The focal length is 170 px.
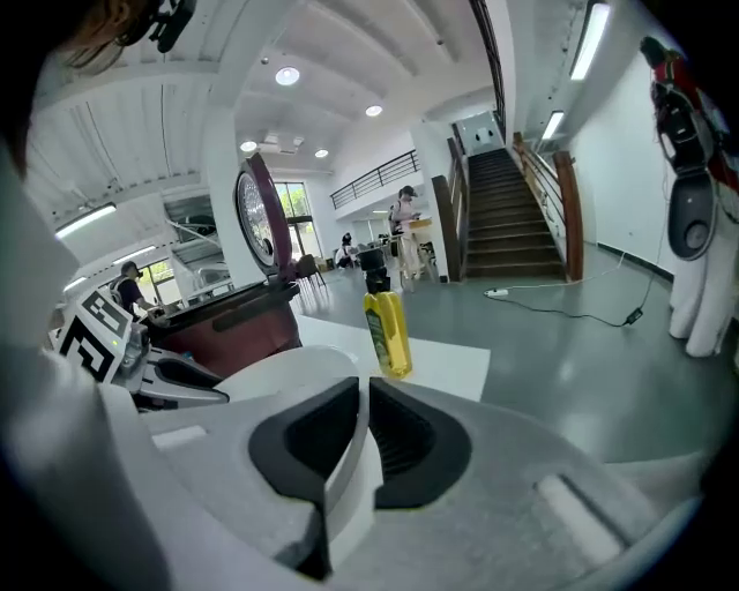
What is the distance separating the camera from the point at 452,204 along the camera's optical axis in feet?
5.99

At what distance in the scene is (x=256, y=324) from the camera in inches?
10.86

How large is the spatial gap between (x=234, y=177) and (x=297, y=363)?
67.08 inches

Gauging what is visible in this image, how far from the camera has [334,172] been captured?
6.49 m

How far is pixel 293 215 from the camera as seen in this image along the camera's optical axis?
638.7cm

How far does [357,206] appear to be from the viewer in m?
6.44

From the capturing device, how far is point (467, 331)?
1.11 metres

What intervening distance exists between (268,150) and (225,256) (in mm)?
5847

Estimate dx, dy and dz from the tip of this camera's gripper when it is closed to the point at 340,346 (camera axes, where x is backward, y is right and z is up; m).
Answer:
(-0.298, -0.054, -0.083)

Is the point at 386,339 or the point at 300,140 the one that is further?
the point at 300,140

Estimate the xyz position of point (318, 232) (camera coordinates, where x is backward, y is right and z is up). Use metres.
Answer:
(-6.789, -1.934, 2.372)

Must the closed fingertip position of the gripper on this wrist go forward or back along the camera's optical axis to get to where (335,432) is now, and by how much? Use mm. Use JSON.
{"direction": "back", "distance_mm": 27}

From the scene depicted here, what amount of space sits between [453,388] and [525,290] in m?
1.76

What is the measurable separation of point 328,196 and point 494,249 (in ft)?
22.79

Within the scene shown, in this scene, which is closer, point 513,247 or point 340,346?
point 340,346

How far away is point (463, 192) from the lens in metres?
2.80

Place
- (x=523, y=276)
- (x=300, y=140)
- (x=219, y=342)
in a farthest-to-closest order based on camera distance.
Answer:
1. (x=300, y=140)
2. (x=523, y=276)
3. (x=219, y=342)

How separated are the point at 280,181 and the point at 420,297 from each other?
715.6cm

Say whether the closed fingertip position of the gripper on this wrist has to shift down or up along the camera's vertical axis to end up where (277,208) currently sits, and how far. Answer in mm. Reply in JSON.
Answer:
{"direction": "up", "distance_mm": 210}

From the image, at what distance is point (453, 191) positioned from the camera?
7.218 ft

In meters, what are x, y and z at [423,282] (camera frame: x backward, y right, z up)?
(-2.426, 0.832, 0.118)

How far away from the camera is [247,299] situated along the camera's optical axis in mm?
270

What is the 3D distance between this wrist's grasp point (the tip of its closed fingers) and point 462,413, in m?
0.07

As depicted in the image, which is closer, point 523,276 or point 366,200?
point 523,276

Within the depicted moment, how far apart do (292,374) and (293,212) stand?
7.54m

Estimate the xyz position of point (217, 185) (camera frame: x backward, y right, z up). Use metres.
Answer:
(-1.024, -1.200, 0.856)

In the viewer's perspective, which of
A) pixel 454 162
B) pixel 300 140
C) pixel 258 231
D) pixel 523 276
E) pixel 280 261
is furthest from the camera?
pixel 300 140
